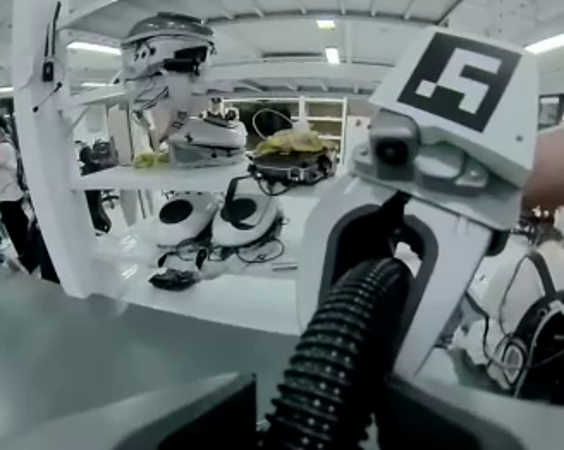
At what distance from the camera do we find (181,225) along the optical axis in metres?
1.272

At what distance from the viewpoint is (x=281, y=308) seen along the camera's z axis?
1619 mm

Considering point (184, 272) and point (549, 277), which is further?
point (184, 272)

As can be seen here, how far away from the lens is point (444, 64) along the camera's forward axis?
11.7 cm

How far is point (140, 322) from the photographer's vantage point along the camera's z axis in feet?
4.241

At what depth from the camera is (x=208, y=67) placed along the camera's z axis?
914 millimetres

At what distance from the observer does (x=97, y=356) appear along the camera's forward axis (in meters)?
1.058

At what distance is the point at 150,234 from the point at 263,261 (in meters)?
0.847

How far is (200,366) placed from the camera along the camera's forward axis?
3.404 ft

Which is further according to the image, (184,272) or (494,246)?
(184,272)

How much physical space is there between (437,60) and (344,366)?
0.166 meters

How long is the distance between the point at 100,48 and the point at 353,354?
4.800 m

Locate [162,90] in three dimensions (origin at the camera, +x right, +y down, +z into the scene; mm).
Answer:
(-456, -512, 906)

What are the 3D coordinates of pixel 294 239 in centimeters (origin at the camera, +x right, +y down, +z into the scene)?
(6.7, 7.6, 135.0)

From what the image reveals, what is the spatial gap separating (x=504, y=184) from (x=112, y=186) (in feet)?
4.859

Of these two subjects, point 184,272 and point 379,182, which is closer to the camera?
point 379,182

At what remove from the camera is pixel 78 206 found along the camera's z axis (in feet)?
4.514

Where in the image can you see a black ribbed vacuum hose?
(331, 377)
